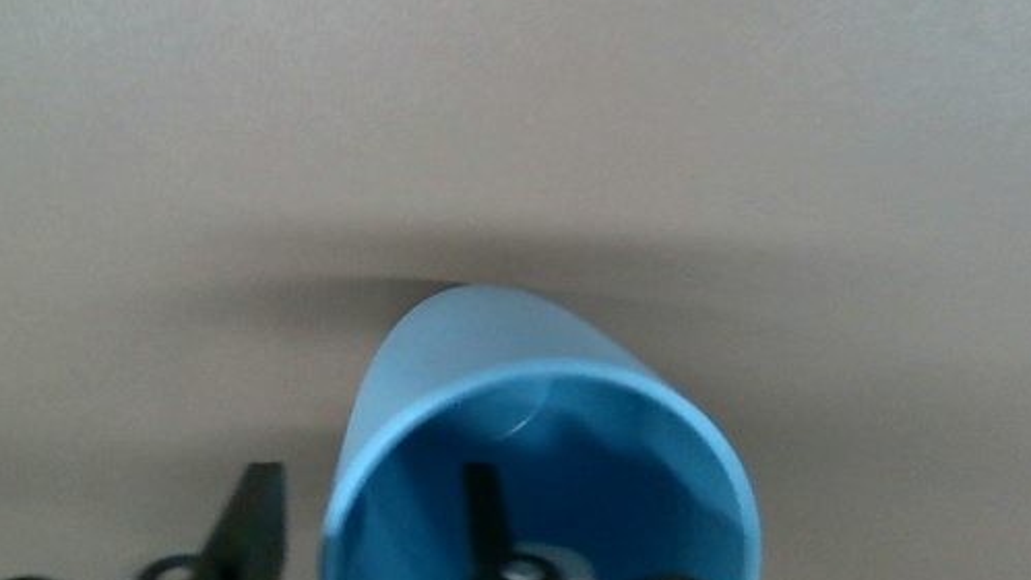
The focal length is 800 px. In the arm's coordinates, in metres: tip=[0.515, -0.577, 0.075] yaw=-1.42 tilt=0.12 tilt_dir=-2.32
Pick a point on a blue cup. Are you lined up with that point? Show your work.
Blue cup: pixel (538, 529)
Spot straight below the gripper: (369, 506)
Error right in the image ≈ 0.043 m
Error up in the image ≈ -0.030 m
Image right, in the arm's axes = (cos(yaw), sin(yaw)) = (cos(-1.42), sin(-1.42)) = (0.150, -0.989)
Image up, in the arm's axes = (-sin(yaw), cos(yaw)) = (0.989, 0.150)
Move = error right × image right + error up × image up = 0.043 × (0.150, -0.989) + (-0.030) × (0.989, 0.150) = (-0.023, -0.047) m
Goal = tip + move = (0.515, -0.577) + (-0.023, -0.047) = (0.492, -0.624) m
Distance to move = √((-0.023)² + (-0.047)²) = 0.052 m
Lined up (within 0.02 m)? 0.052 ≥ 0.02, so no
